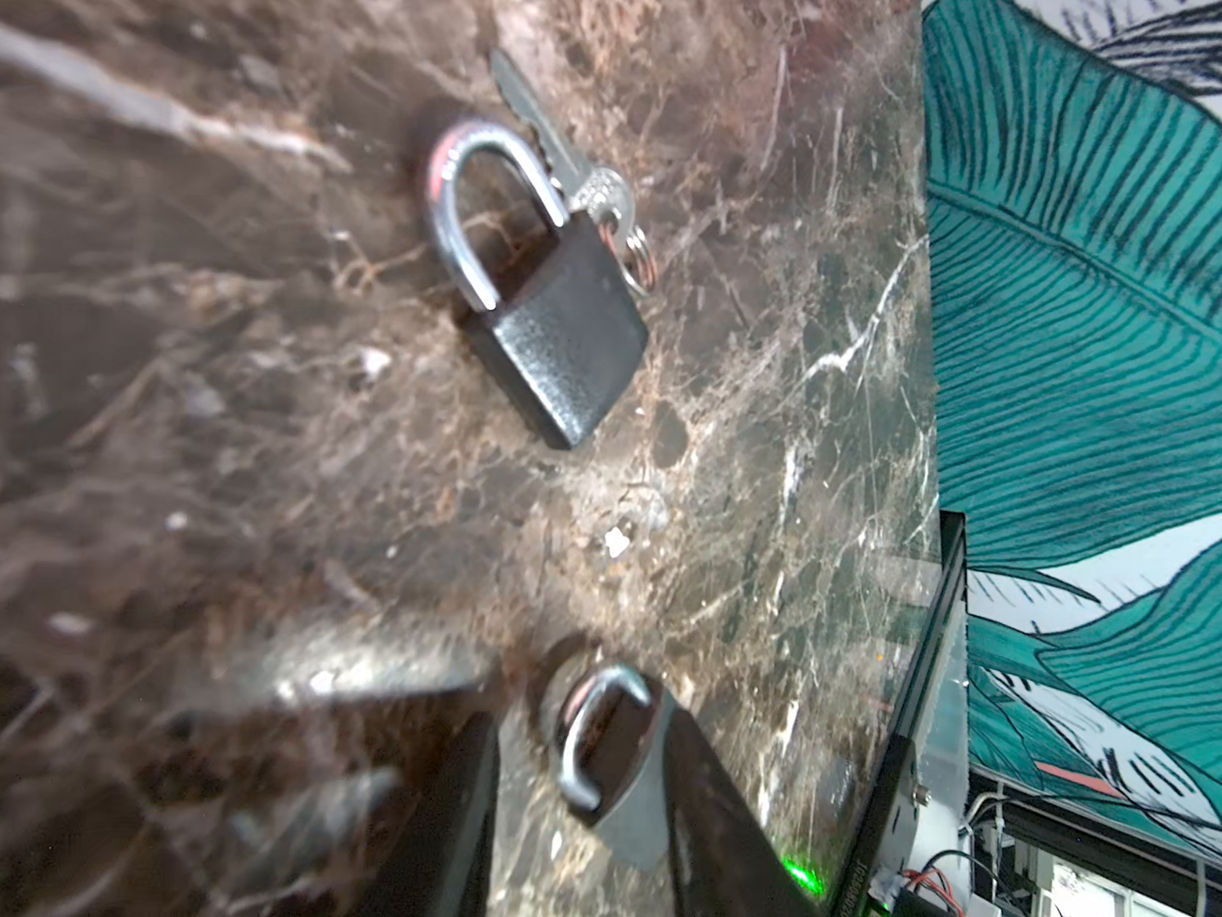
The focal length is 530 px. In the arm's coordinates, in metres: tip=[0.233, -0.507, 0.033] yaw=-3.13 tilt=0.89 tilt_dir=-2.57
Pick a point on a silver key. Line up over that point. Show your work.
Silver key: at (596, 190)
Going straight down, the gripper lands at: (516, 712)
Error right in the image ~ 0.016 m
Error up in the image ~ 0.097 m
Image right, in the arm's axes = (cos(yaw), sin(yaw)) = (cos(-3.13), sin(-3.13)) = (-1.000, -0.012)
Image up, in the arm's axes = (-sin(yaw), cos(yaw)) = (0.012, -1.000)
Move = error right * image right + error up * image up = 0.016 * (-1.000, -0.012) + 0.097 * (0.012, -1.000) = (-0.015, -0.097) m
Target = tip + move = (0.233, -0.507) + (-0.015, -0.097) = (0.218, -0.604) m
Length of the move = sqrt((-0.015)**2 + (-0.097)**2) = 0.098 m
Lined up before moving (within 0.02 m)? 0.098 >= 0.02, so no
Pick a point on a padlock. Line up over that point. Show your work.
Padlock: at (559, 341)
Going straight down, the gripper lands at: (516, 712)
Error right in the image ~ -0.001 m
Error up in the image ~ 0.067 m
Image right, in the arm's axes = (cos(yaw), sin(yaw)) = (cos(-3.13), sin(-3.13)) = (-1.000, -0.012)
Image up, in the arm's axes = (-sin(yaw), cos(yaw)) = (0.012, -1.000)
Move = error right * image right + error up * image up = -0.001 * (-1.000, -0.012) + 0.067 * (0.012, -1.000) = (0.002, -0.067) m
Target = tip + move = (0.233, -0.507) + (0.002, -0.067) = (0.235, -0.574) m
Length of the move = sqrt(0.002**2 + (-0.067)**2) = 0.067 m
Lined up before moving (within 0.02 m)? 0.067 >= 0.02, so no
